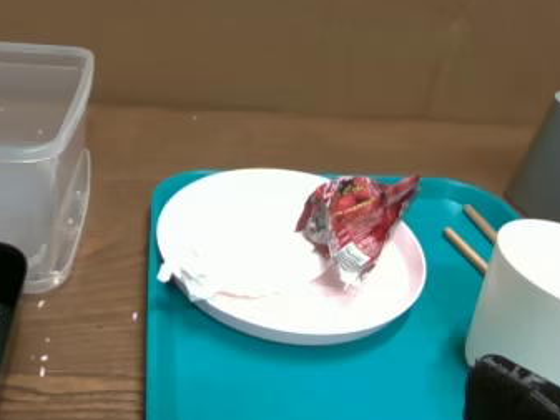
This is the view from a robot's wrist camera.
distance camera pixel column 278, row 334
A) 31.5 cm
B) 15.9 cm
A) 31.5 cm
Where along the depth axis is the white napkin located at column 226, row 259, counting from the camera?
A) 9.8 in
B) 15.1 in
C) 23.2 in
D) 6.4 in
B) 15.1 in
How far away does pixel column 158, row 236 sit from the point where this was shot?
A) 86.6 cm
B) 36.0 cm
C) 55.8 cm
B) 36.0 cm
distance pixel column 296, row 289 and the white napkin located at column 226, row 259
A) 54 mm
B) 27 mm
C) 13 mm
A) 54 mm
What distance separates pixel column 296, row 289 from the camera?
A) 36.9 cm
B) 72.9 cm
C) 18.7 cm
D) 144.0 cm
A) 36.9 cm
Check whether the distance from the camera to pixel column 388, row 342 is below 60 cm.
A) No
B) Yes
B) Yes
